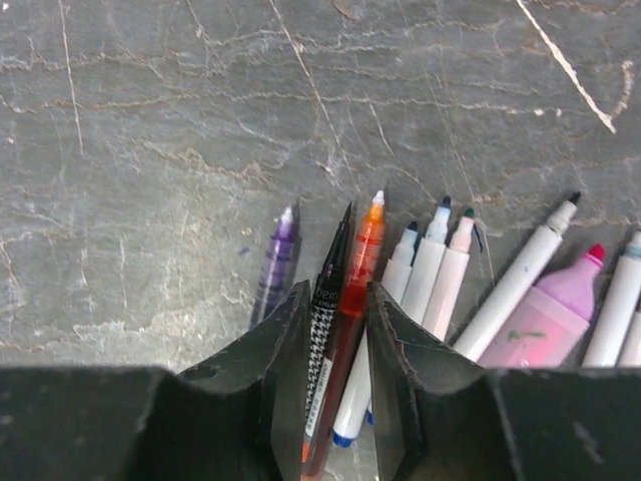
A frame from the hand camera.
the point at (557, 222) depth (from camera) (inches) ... 5.8
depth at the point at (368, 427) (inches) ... 6.5
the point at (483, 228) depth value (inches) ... 6.1
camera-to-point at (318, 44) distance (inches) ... 6.1
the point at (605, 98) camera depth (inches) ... 5.8
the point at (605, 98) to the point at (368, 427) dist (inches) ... 5.9
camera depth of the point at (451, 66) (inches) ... 6.0
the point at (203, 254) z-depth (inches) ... 6.5
